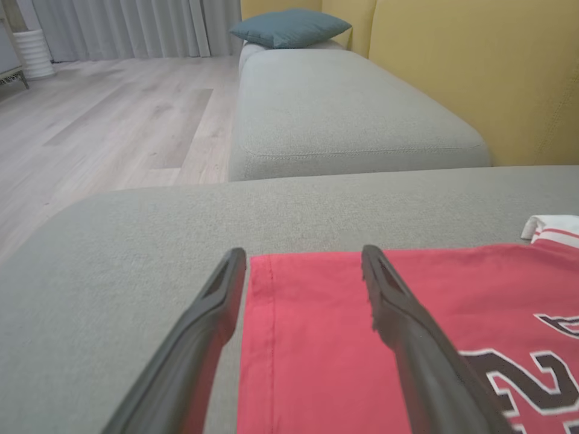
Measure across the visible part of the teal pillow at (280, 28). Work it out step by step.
True size ≈ 65.9 cm
Endpoints: (229, 31), (351, 26)
Apparent size = √((351 - 229)² + (31 - 26)²) = 122 px
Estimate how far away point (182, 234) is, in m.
0.317
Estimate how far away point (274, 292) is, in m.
0.246
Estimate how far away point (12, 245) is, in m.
0.838
